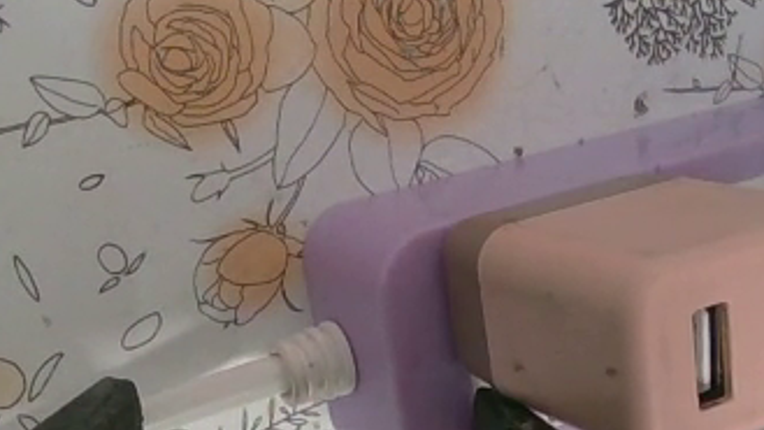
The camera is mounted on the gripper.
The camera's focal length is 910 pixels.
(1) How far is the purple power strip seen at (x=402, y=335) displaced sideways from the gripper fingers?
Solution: Right: 1.6 cm.
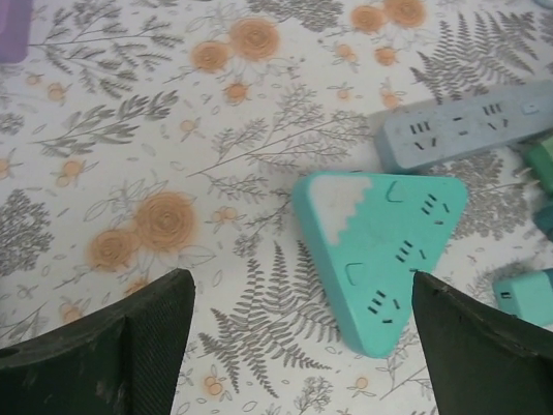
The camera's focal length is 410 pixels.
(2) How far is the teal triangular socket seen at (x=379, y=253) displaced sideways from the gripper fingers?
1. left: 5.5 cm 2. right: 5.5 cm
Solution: 2.
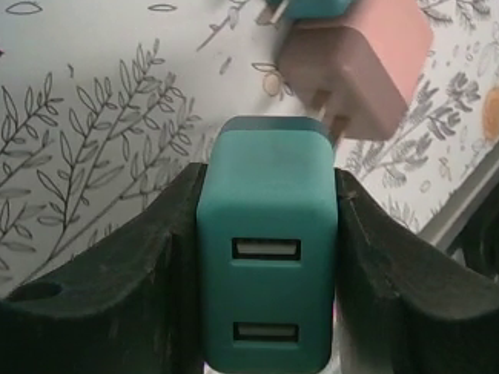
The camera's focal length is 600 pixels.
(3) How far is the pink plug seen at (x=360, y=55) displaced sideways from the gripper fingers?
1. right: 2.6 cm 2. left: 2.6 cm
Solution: 1.
